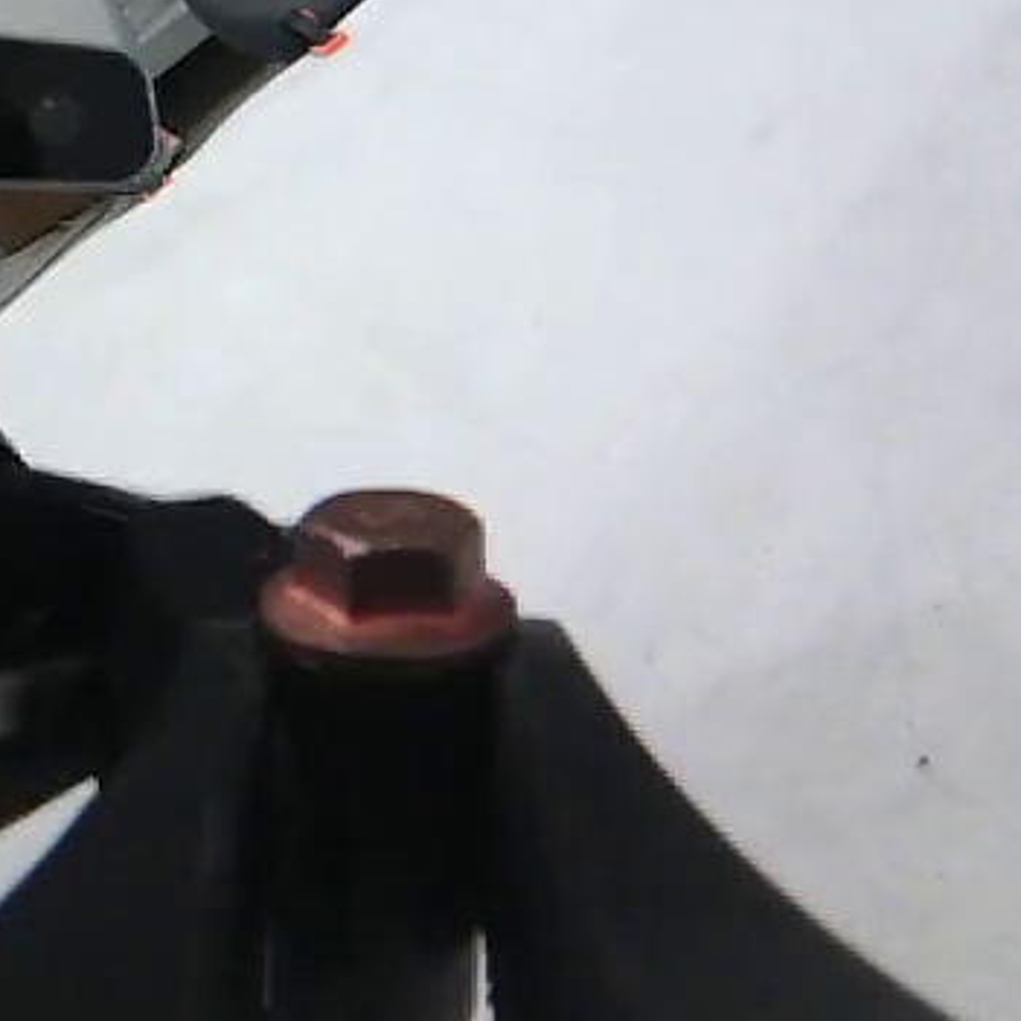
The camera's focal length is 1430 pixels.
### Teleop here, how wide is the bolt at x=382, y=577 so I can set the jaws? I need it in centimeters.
1.6 centimeters

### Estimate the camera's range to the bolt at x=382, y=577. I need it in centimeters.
10.2 centimeters

